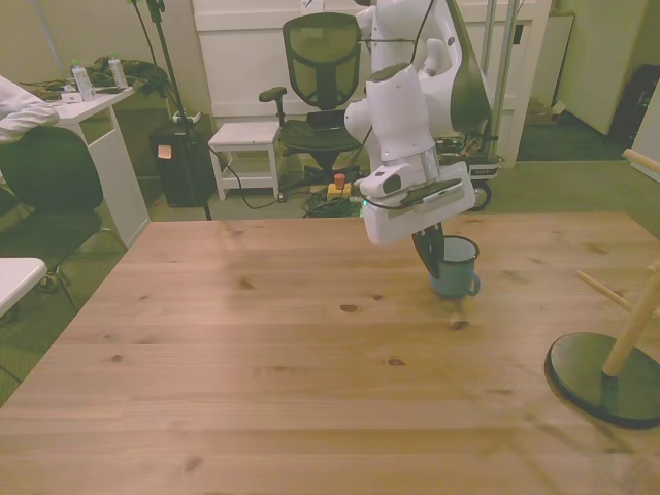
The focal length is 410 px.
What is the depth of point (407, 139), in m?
0.605
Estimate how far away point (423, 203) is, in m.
0.661
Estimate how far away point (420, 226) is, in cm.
66.4
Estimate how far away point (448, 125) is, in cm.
65.4
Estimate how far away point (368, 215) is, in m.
0.642
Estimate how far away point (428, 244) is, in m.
0.686
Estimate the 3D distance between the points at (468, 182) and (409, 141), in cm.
14.3
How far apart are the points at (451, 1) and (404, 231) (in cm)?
39.6
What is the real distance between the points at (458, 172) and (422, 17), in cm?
28.1
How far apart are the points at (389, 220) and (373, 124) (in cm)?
14.9
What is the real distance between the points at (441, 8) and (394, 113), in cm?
24.4
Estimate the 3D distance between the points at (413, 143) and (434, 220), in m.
0.136
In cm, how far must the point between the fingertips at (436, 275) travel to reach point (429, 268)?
2.4
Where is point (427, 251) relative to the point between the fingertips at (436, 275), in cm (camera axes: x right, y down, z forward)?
-2.4, -4.4, -3.0
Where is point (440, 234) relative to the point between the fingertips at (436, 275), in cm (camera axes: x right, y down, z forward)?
0.0, -7.2, -2.8
